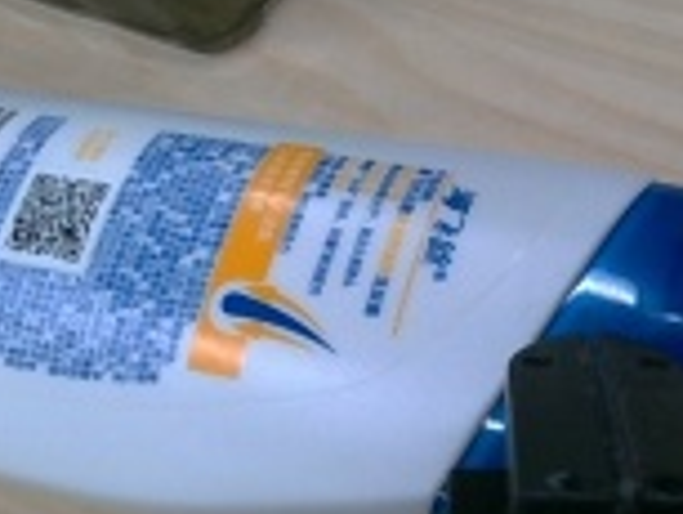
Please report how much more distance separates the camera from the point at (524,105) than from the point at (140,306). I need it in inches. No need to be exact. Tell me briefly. Estimated 2 in.
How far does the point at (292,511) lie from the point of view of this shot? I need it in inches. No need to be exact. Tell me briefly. Maybe 5 in.
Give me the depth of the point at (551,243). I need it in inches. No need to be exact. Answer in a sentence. It's roughly 5 in from the lens.
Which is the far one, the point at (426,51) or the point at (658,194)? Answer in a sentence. The point at (426,51) is farther.
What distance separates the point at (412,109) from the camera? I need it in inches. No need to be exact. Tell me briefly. About 7 in from the camera.
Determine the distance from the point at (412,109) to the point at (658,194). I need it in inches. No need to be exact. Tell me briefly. Roughly 3 in.
